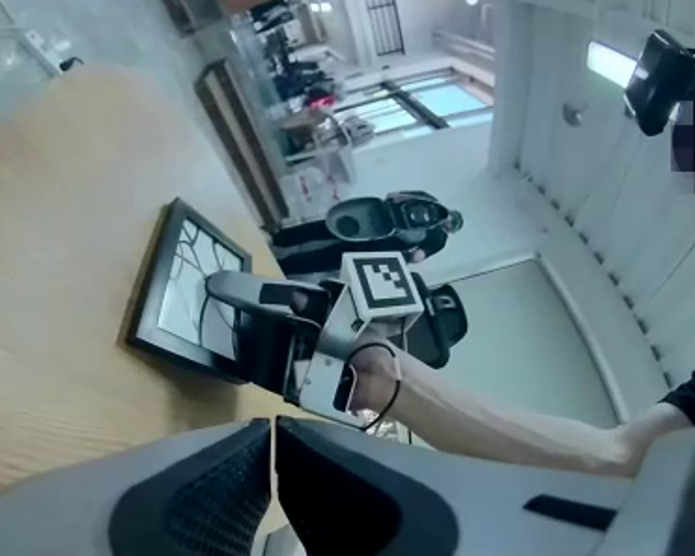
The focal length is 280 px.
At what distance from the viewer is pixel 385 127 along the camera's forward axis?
465.7 centimetres

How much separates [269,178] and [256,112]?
59.0 centimetres

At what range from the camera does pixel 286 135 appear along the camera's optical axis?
12.012ft

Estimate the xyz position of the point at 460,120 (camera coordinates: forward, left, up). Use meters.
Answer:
(4.511, -2.004, 2.592)

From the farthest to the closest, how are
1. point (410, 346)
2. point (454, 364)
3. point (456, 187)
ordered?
1. point (456, 187)
2. point (454, 364)
3. point (410, 346)

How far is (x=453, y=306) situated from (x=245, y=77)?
234.7 centimetres

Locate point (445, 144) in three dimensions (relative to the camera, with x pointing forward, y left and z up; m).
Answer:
(3.695, -1.372, 1.754)

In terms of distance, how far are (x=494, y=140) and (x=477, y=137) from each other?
809 millimetres

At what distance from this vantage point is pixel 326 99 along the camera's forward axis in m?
5.068

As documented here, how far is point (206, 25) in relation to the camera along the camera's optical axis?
138.5 centimetres

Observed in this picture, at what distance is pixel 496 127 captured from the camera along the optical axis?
9.307ft

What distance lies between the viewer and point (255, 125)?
6.651 ft

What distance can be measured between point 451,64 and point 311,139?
4.507 metres

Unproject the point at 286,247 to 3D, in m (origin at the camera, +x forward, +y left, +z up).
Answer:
(1.947, 0.417, 0.219)

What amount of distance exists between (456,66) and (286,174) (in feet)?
18.194

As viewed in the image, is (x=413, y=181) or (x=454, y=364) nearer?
(x=454, y=364)

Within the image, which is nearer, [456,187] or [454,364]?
[454,364]

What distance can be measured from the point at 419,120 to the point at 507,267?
3.221 m

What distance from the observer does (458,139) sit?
3.722 meters

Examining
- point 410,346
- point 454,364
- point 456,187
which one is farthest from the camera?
point 456,187

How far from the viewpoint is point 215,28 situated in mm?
1592

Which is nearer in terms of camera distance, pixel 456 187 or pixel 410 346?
pixel 410 346

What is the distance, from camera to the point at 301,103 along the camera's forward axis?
503.7cm
